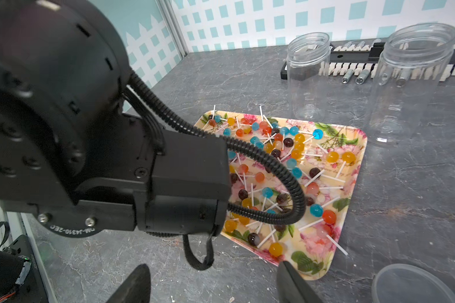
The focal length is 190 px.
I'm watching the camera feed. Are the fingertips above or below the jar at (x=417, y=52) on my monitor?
below
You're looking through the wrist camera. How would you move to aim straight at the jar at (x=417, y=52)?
207 millimeters right, then 98 millimeters up
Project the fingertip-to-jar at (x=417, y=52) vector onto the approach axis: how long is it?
roughly 164 millimeters
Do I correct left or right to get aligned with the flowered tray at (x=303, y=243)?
right
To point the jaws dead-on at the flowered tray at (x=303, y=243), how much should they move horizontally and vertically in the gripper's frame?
105 millimeters right, then 84 millimeters down
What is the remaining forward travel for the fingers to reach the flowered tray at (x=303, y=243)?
roughly 103 millimeters
